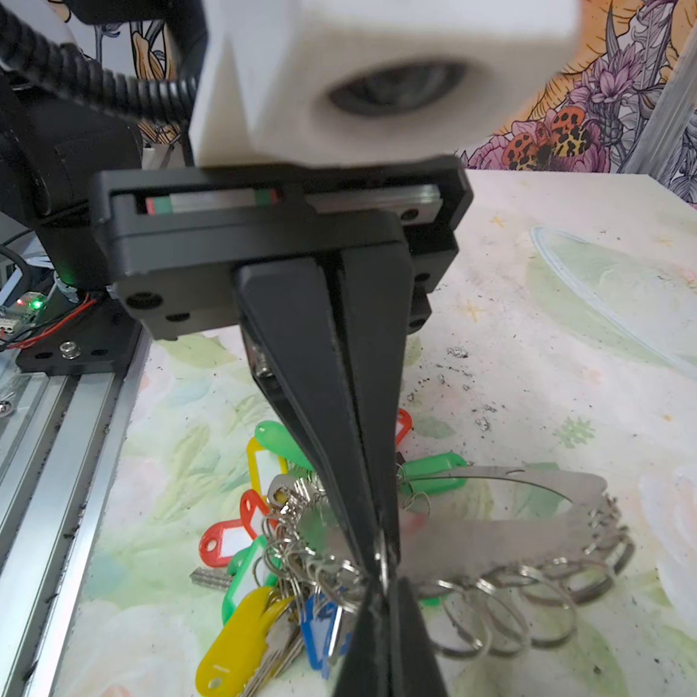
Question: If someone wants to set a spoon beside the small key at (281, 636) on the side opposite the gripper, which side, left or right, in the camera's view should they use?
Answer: Left.

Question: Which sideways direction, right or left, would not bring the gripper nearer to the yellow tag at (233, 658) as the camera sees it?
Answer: Right.

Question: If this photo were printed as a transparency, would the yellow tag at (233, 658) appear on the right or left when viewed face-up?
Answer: Left.

